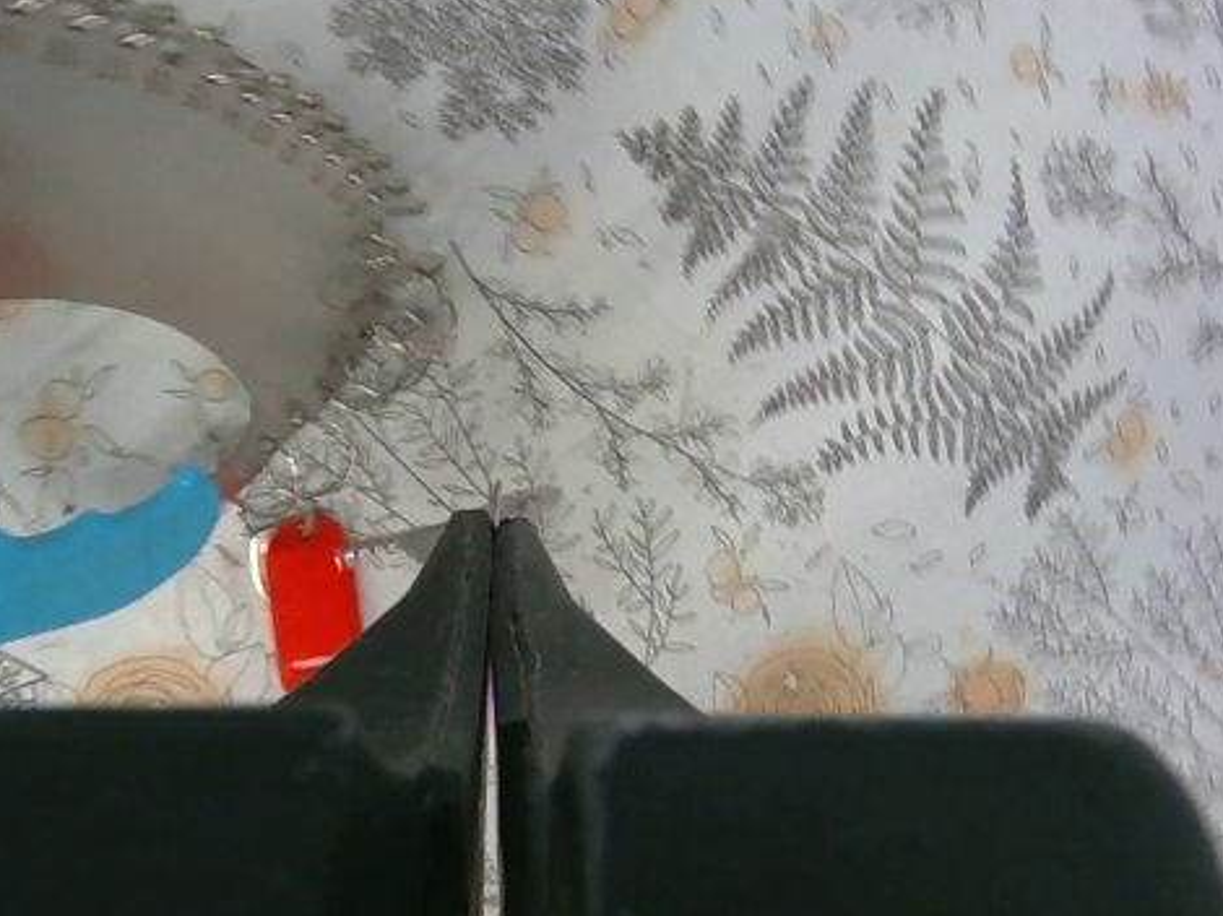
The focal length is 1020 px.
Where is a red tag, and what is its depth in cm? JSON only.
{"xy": [313, 597], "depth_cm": 25.2}
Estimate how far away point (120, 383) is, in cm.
24.8
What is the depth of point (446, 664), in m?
0.09
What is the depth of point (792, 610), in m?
0.28
